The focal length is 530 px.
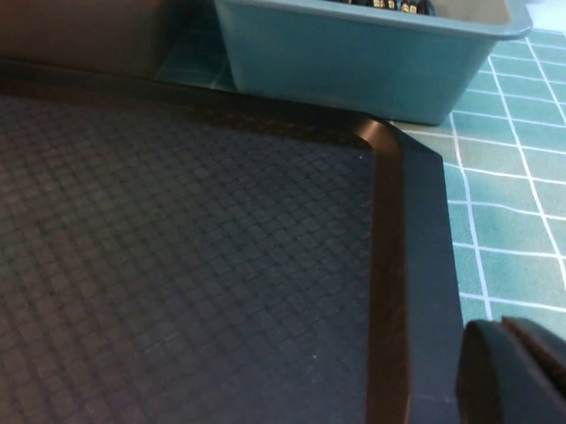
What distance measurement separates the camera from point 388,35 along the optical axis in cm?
34.6

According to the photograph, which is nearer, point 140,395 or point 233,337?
point 140,395

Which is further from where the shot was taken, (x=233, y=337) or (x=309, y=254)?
(x=309, y=254)

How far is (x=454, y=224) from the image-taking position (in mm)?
329

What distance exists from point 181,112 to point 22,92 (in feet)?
0.375

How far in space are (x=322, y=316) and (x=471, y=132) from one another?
222 millimetres

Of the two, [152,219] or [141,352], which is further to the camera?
[152,219]

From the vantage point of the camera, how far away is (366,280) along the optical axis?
0.936 ft

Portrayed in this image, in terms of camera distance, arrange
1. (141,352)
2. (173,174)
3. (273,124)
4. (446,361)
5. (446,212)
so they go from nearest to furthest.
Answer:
(446,361) → (141,352) → (446,212) → (173,174) → (273,124)

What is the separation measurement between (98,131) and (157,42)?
94 millimetres

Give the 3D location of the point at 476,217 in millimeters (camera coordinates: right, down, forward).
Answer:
(122, 4, 335)

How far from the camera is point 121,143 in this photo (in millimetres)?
360

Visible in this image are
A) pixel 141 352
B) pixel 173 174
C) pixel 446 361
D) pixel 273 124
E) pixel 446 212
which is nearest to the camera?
pixel 446 361

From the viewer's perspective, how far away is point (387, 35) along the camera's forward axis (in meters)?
0.347

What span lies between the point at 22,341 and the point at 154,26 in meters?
0.247

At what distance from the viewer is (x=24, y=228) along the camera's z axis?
296mm

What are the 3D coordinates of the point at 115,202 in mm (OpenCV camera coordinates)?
(-97, -5, 316)

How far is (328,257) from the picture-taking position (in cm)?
29.6

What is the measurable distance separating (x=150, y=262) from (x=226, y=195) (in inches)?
2.65

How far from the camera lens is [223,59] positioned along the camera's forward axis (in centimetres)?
46.0

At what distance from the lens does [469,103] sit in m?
0.443

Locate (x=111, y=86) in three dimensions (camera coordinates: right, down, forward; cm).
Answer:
(-12.6, -9.3, 40.2)

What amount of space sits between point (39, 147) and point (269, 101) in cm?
15.7
